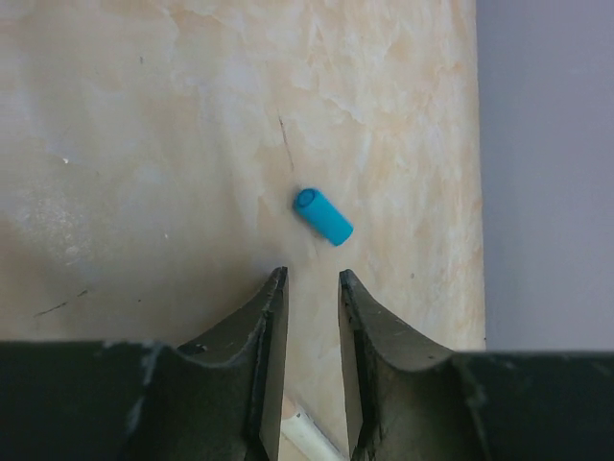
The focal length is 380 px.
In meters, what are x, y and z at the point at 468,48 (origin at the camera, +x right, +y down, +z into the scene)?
(0.134, -0.156, 0.317)

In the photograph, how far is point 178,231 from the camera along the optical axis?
0.12m

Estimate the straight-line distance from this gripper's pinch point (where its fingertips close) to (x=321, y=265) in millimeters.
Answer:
25

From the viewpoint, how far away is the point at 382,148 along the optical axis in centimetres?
21.1

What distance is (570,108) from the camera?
13.66 inches

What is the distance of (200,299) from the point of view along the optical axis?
4.89 inches

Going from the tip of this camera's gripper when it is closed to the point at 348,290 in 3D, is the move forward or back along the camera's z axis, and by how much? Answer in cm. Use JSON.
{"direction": "back", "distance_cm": 3.2}

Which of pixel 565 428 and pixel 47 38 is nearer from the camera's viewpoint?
pixel 565 428

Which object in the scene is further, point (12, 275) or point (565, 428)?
point (12, 275)

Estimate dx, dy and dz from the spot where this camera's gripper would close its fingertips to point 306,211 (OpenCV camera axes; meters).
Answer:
(-0.003, -0.027, 0.004)

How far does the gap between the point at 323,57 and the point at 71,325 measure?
0.14 metres

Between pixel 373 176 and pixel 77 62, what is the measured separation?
0.15 meters

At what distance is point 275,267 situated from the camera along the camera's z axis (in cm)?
15.1

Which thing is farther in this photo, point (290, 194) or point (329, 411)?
point (329, 411)

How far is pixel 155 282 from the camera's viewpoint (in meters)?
0.11

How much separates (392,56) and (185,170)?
155 millimetres

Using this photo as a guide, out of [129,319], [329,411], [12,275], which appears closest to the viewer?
[12,275]

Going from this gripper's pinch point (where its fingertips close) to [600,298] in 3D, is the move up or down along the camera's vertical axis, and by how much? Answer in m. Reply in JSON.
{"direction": "down", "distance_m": 0.050}

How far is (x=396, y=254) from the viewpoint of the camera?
232 mm

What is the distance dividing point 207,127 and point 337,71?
0.08m

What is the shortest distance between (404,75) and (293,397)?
7.51 inches

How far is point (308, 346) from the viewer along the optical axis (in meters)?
0.17

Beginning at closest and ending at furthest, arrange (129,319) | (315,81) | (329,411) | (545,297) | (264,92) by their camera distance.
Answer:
(129,319), (264,92), (315,81), (329,411), (545,297)

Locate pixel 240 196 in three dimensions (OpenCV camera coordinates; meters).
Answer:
(-0.026, -0.012, 0.135)

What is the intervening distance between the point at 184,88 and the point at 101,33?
0.03m

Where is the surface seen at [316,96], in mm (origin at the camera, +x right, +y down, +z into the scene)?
(2, -59, 164)

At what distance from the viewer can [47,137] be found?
8.9 cm
